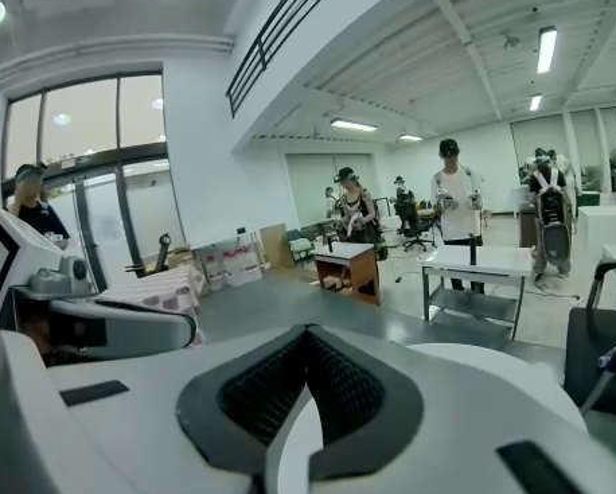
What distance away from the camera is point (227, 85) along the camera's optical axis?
3.259m

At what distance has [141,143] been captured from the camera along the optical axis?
275.0cm

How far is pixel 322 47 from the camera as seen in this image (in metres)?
1.263

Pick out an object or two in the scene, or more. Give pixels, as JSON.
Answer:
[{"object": "white table", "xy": [511, 374]}]

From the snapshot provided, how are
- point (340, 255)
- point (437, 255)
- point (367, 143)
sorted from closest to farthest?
1. point (437, 255)
2. point (340, 255)
3. point (367, 143)

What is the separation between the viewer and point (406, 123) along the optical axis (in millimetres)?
4105

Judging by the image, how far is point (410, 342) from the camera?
1.324 meters

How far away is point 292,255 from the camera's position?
4353 mm

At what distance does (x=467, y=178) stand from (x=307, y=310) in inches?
79.38

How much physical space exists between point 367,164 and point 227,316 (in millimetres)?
5567

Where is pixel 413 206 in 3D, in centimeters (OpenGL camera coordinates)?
(196.2, 72.0, -345.9)

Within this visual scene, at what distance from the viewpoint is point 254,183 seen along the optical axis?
389.4cm

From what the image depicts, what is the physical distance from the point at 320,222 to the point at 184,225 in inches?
118.26

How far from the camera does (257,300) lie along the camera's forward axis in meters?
2.552

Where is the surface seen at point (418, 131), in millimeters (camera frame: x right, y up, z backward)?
(2972, 3020, -4469)

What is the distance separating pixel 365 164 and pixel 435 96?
2.978 meters

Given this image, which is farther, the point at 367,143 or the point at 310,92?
the point at 367,143

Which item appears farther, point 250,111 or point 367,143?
point 367,143
